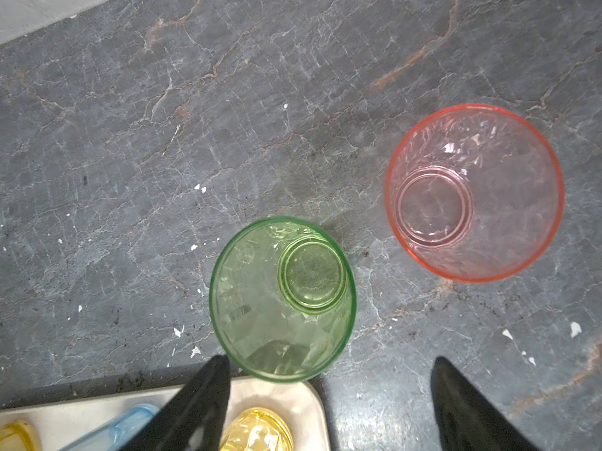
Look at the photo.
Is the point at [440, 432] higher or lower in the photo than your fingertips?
Lower.
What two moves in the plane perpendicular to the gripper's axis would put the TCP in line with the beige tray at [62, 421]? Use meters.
Left: 0.267 m and down: 0.197 m.
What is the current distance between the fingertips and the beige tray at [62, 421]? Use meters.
0.342 m.
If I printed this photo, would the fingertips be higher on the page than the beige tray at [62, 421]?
Yes.
